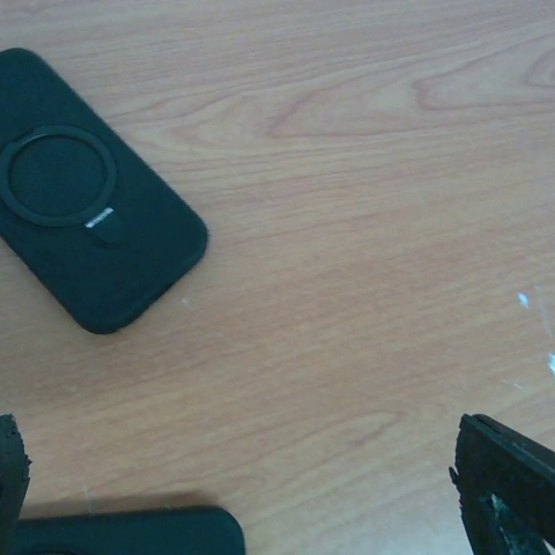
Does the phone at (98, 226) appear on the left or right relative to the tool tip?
Left.
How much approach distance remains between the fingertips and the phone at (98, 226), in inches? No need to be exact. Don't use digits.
Five inches.
